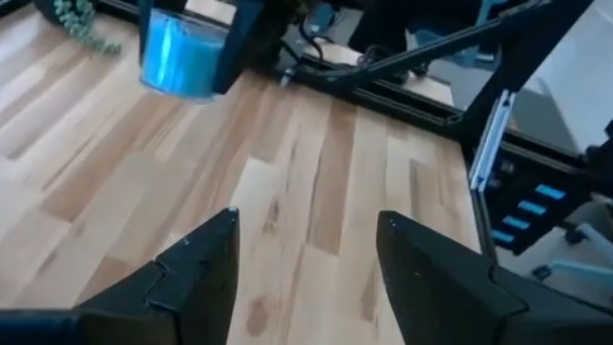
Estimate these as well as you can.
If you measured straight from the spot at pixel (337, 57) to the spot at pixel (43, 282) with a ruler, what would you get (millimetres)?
~639 mm
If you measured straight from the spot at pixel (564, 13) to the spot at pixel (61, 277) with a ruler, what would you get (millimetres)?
~675 mm
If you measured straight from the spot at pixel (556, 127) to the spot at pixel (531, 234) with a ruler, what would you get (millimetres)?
~2567 mm
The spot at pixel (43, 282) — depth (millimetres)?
~334 mm
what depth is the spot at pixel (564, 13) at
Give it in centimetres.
~56.8 cm
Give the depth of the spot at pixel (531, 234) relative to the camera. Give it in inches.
~32.2 in
